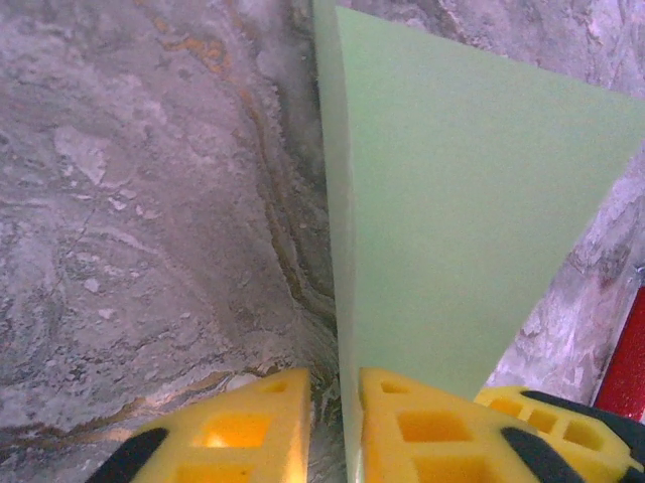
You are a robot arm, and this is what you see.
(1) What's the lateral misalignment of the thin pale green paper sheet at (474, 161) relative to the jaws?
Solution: Maybe 0.046 m right.
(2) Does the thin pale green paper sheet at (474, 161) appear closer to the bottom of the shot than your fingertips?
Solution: No.
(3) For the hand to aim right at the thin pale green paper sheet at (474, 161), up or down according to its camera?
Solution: The answer is up.
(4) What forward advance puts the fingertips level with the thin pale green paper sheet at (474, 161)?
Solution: Looks like 0.060 m.
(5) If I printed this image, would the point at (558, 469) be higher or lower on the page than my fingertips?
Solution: In the image, the point at (558, 469) appears lower than the fingertips.
